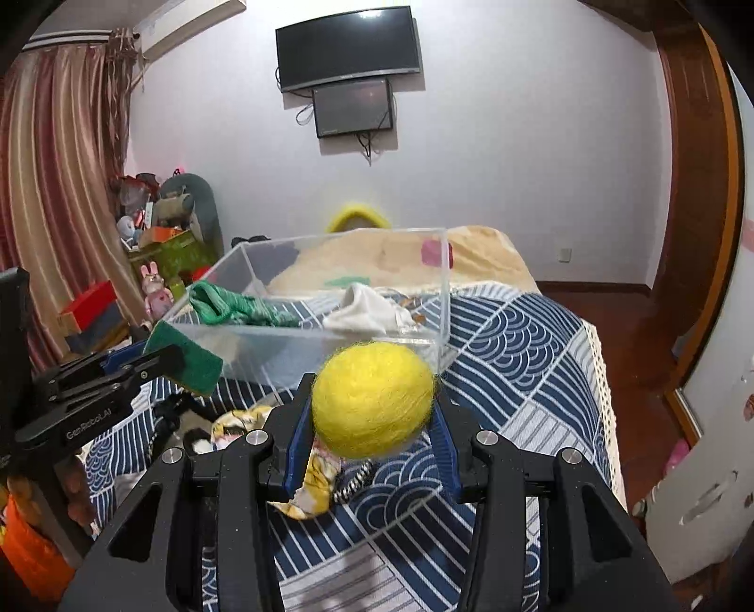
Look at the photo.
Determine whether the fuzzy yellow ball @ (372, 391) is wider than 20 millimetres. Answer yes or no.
Yes.
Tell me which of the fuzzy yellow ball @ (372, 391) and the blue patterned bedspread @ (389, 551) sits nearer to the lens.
The fuzzy yellow ball.
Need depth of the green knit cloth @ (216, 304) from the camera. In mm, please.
217 millimetres.
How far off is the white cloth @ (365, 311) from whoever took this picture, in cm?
19 centimetres.
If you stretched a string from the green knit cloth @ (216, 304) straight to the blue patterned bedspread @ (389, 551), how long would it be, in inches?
9 inches.
